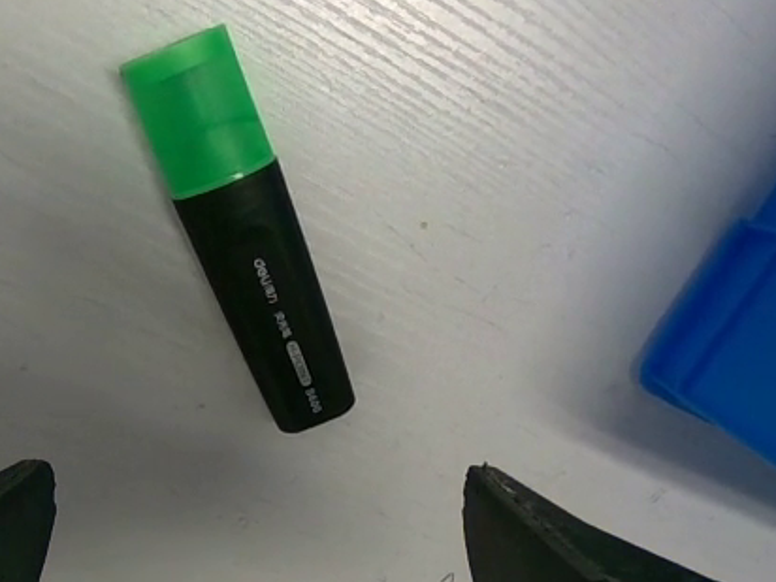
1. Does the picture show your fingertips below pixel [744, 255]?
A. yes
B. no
A
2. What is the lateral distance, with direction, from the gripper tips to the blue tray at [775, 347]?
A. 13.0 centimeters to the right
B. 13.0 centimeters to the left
A
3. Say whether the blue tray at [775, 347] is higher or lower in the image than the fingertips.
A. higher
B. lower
A
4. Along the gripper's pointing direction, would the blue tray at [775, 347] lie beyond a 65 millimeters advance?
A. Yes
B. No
B
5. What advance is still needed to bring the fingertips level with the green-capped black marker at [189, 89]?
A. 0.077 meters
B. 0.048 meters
A
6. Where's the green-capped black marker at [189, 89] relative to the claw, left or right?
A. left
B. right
A
